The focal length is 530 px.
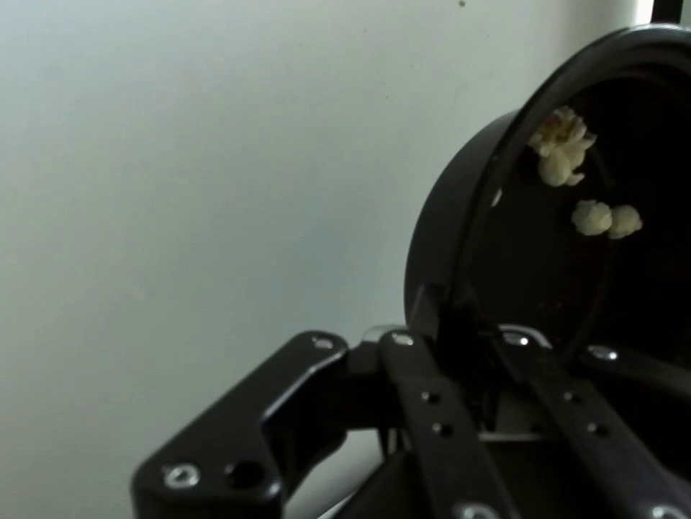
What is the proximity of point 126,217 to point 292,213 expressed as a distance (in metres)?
0.08

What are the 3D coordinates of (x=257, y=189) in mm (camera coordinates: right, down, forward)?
(-40, -32, 242)

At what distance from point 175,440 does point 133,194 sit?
13.8 cm

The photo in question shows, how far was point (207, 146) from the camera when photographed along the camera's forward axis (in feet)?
0.72

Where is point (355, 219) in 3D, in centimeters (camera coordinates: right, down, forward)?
(0.6, -2.2, 28.7)

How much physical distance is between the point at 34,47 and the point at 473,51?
0.23 metres

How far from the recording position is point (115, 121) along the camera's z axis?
0.20m

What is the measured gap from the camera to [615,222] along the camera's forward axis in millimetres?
233

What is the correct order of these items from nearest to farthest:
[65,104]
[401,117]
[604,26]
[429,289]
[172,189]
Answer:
1. [429,289]
2. [65,104]
3. [172,189]
4. [401,117]
5. [604,26]

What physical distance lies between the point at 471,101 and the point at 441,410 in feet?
0.88

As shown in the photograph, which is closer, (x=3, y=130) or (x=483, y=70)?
(x=3, y=130)

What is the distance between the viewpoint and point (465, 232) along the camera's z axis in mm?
148

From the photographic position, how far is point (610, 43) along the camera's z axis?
0.504ft

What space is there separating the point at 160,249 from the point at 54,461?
9.5cm

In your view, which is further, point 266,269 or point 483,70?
point 483,70

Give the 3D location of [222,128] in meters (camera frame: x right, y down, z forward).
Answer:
(-0.052, -0.055, 0.223)

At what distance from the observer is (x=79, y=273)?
0.20 m

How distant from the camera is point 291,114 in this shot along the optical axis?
0.798 feet

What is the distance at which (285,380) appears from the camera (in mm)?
109

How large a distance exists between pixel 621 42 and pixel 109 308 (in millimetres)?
202

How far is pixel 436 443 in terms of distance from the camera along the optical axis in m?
0.08

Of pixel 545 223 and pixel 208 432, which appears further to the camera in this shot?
pixel 545 223

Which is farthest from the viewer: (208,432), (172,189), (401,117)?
(401,117)
